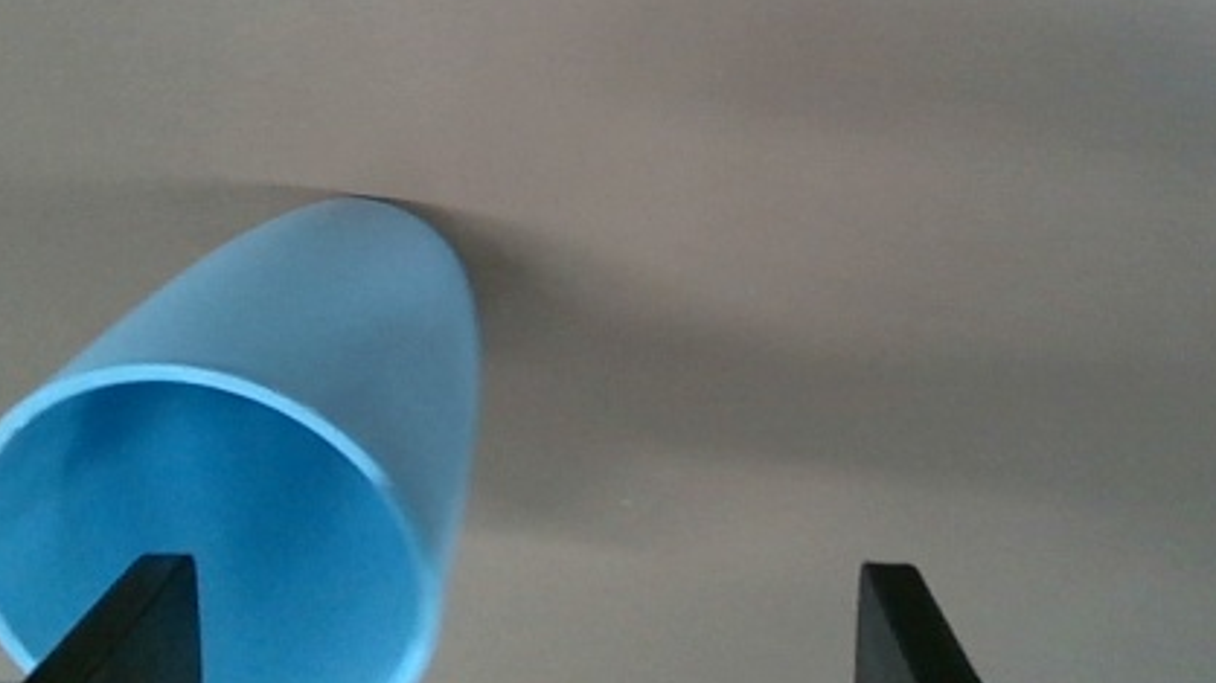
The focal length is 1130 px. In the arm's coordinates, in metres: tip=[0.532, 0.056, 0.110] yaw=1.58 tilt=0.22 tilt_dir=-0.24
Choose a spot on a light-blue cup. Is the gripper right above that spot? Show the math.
Light-blue cup: at (213, 466)
Going straight down, the gripper lands at: (587, 277)
Gap right in the picture ≈ -0.077 m
Gap up in the picture ≈ -0.025 m
Picture right, in the arm's axes = (cos(yaw), sin(yaw)) = (cos(1.58), sin(1.58)) = (-0.009, 1.000)
Picture up, in the arm's axes = (-sin(yaw), cos(yaw)) = (-1.000, -0.009)
Move = gap right × picture right + gap up × picture up = -0.077 × (-0.009, 1.000) + (-0.025) × (-1.000, -0.009) = (0.026, -0.077) m
Target = tip + move = (0.532, 0.056) + (0.026, -0.077) = (0.558, -0.021) m
Length of the move = √(0.026² + (-0.077)²) = 0.081 m
Lined up (within 0.02 m)? 0.081 ≥ 0.02, so no
